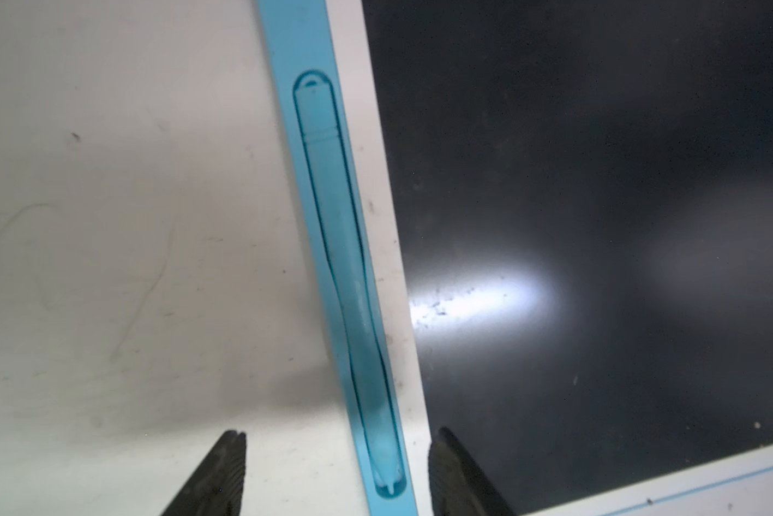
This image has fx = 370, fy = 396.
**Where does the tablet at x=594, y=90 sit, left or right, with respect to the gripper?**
right

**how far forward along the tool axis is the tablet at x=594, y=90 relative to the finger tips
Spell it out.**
five centimetres

